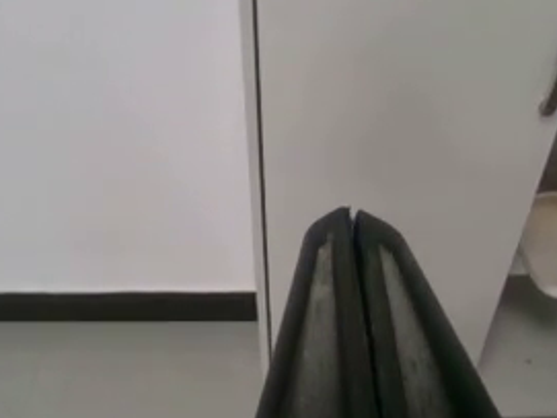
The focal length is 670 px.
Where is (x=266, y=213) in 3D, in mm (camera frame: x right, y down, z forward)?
(-11, 4, 616)

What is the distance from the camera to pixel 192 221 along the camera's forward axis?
3.399 feet

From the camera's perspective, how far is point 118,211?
102.5 cm

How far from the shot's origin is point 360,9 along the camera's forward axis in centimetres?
49.3

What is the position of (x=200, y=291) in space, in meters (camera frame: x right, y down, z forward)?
(-0.132, 0.140, 1.139)

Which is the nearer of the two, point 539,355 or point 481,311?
point 481,311

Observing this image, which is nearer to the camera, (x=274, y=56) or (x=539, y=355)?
(x=274, y=56)

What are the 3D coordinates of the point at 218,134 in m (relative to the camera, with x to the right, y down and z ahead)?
(-0.081, -0.099, 0.930)

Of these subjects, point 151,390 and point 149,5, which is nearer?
point 149,5

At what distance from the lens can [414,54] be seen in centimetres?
51.9

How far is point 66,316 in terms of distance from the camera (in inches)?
46.27

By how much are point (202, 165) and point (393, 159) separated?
0.431m

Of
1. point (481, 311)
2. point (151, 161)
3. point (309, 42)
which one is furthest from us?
point (151, 161)

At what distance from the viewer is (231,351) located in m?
1.141

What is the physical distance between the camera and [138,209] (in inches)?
40.22

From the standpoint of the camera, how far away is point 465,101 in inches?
21.65

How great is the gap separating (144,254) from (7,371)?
313 millimetres

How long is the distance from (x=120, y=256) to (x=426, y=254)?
0.583m

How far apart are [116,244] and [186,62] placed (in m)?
0.347

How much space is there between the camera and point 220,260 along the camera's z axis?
3.578 feet

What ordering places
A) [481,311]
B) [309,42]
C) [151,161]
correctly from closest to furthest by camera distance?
1. [309,42]
2. [481,311]
3. [151,161]

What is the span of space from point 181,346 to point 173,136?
395 millimetres

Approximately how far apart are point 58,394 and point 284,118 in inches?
29.53
